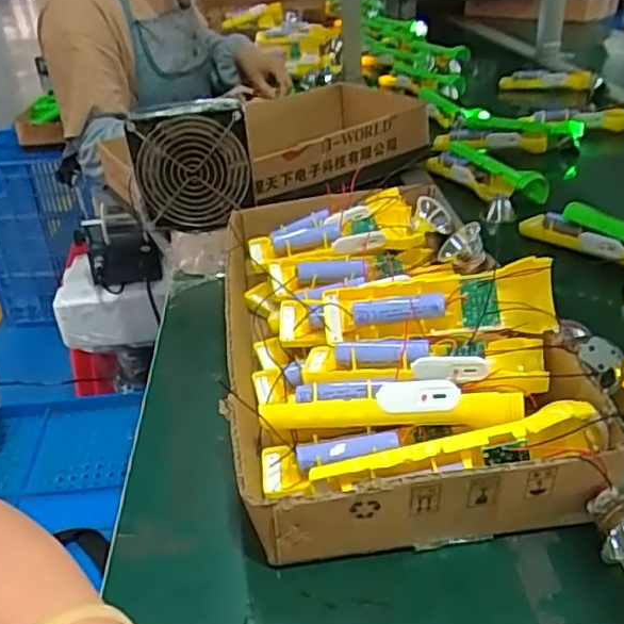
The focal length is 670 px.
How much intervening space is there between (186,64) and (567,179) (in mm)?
717

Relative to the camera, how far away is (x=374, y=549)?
1.282ft

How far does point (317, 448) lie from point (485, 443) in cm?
10.5

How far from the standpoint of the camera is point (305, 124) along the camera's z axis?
42.01 inches

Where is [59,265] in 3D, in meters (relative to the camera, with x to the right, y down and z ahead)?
(-0.723, -0.132, 1.887)

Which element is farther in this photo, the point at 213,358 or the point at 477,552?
the point at 213,358

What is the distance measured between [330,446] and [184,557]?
11.3 cm

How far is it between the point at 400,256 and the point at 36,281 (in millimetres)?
1580

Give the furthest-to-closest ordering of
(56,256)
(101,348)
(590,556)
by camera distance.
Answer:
(56,256)
(101,348)
(590,556)

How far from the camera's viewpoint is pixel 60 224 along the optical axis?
6.082 feet

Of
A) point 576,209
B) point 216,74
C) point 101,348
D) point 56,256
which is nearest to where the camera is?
point 576,209

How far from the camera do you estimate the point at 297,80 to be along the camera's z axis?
59.07 inches

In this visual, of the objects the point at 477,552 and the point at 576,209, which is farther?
the point at 576,209

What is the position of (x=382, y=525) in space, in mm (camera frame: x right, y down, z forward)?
(40, 120, 375)

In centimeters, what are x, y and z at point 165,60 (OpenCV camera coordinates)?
(-26.5, -45.4, 120.8)

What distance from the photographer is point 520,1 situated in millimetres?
2117

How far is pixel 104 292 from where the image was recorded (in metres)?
1.059

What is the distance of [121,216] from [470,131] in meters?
0.552

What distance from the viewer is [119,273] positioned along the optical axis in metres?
1.059

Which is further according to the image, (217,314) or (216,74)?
(216,74)

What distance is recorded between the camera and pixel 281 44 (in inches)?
60.62

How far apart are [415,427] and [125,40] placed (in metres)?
0.940

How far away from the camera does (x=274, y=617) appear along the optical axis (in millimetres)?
366
